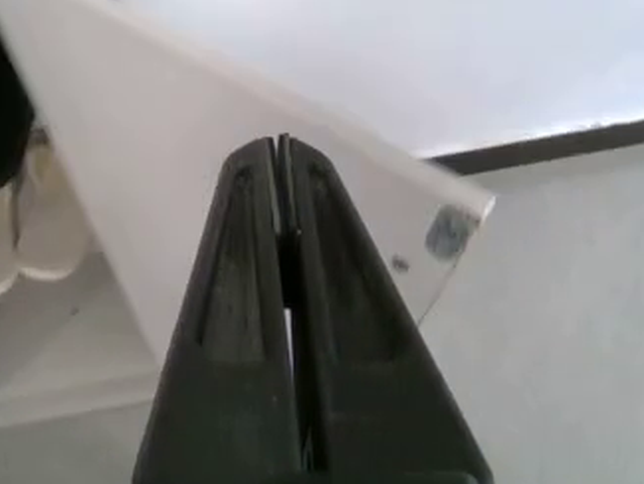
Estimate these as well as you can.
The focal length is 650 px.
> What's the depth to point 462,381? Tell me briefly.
Roughly 43.7 inches.
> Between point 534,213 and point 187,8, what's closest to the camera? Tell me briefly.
Closer: point 187,8
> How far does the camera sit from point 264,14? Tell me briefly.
Roughly 30.1 inches.
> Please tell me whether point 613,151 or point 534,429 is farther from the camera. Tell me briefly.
Point 613,151.
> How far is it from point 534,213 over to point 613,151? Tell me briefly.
Straight line: 8.1 inches.
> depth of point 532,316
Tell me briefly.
Depth: 45.7 inches.
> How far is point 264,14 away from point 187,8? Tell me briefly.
Approximately 3.7 inches.
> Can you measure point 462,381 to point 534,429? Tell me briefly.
It's about 4.8 inches.
